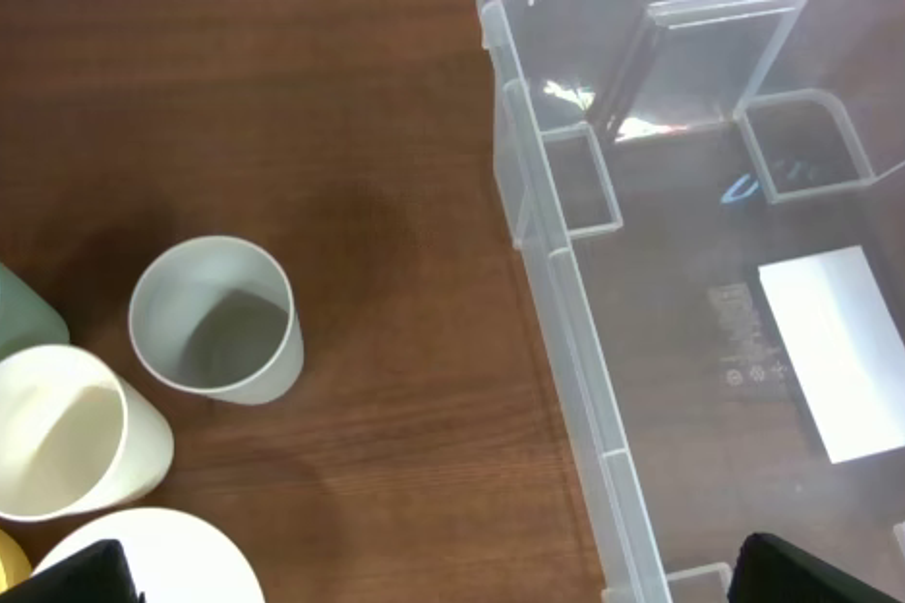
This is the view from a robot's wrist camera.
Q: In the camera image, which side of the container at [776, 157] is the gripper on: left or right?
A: left
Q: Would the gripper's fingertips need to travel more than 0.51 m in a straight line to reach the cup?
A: no
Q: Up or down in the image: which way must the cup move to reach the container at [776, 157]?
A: up
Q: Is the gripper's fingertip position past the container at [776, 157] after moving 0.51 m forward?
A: yes
